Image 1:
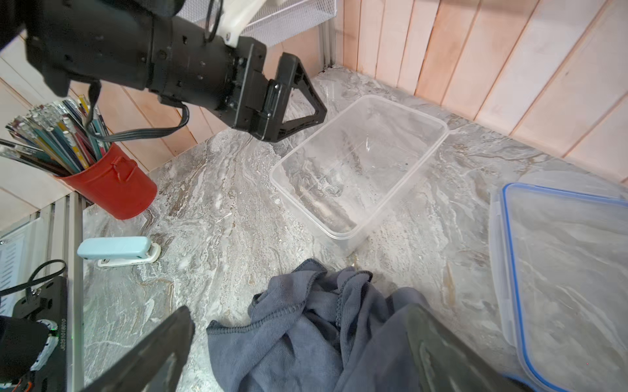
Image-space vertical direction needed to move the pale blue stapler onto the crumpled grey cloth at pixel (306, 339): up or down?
down
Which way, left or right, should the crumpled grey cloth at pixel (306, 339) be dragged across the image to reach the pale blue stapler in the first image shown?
left
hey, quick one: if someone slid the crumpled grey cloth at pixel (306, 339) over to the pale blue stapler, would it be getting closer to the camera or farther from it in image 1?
farther
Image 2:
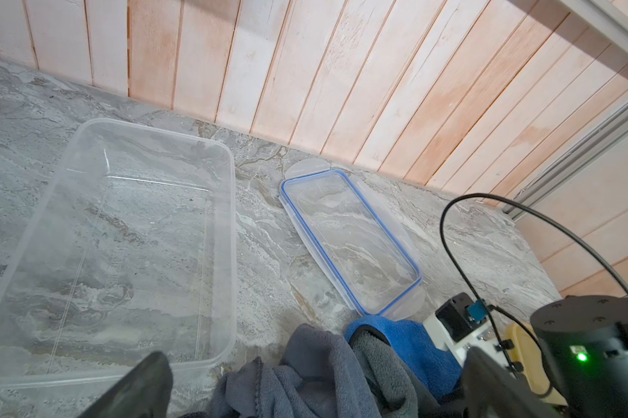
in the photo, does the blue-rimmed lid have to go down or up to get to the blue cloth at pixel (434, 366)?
down
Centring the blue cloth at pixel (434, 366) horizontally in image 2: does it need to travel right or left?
left
